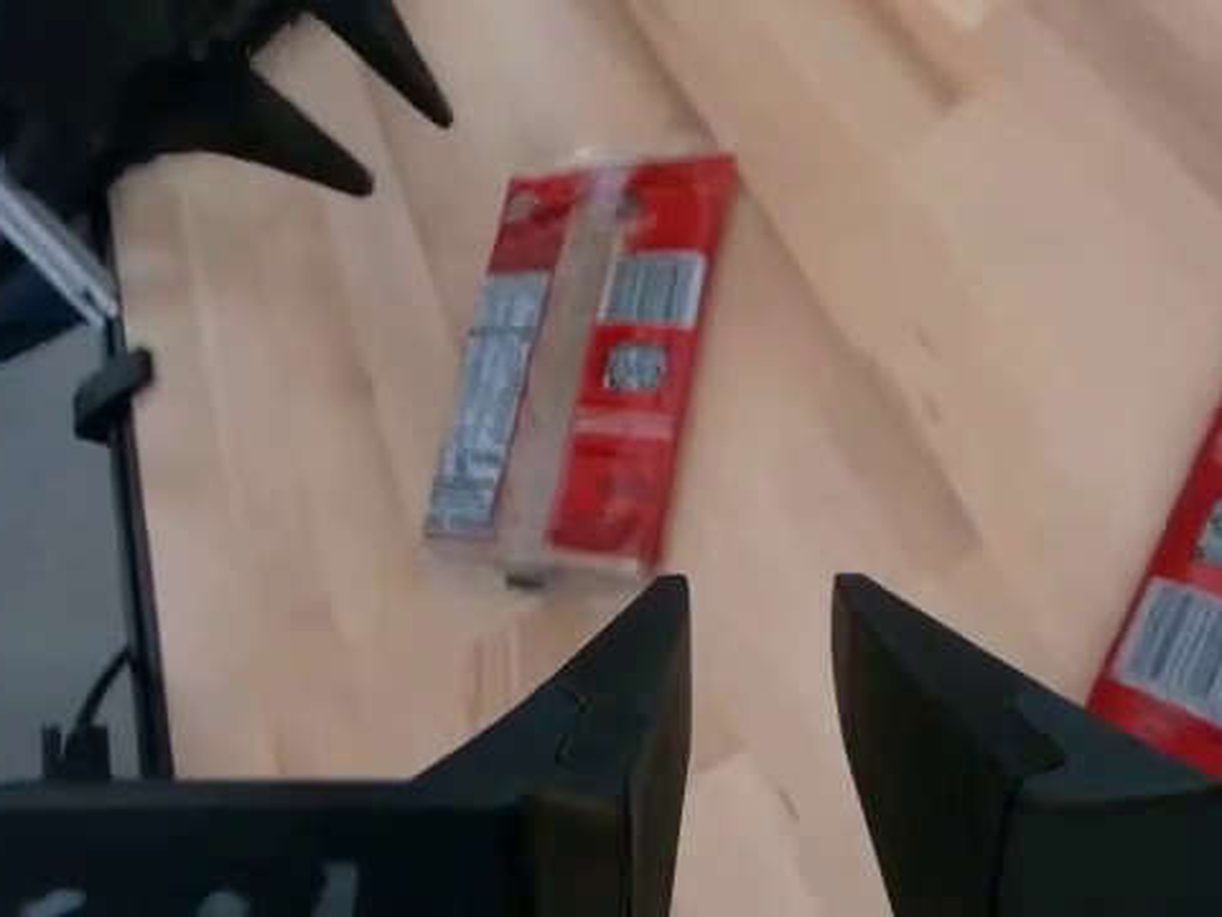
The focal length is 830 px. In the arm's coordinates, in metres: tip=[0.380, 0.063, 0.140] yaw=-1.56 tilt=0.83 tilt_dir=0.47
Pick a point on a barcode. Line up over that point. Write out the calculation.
Barcode: at (1210, 658)
Going straight down, the gripper lands at: (955, 700)
Gap right in the picture ≈ 0.064 m
Gap up in the picture ≈ 0.006 m
Picture right, in the arm's axes = (cos(yaw), sin(yaw)) = (cos(-1.56), sin(-1.56)) = (0.011, -1.000)
Picture up, in the arm's axes = (-sin(yaw), cos(yaw)) = (1.000, 0.011)
Move = gap right × picture right + gap up × picture up = 0.064 × (0.011, -1.000) + 0.006 × (1.000, 0.011) = (0.007, -0.064) m
New position = tip + move = (0.380, 0.063) + (0.007, -0.064) = (0.387, -0.001) m
Distance to move = √(0.007² + (-0.064)²) = 0.064 m
Already lined up (within 0.02 m)? 0.064 ≥ 0.02, so no
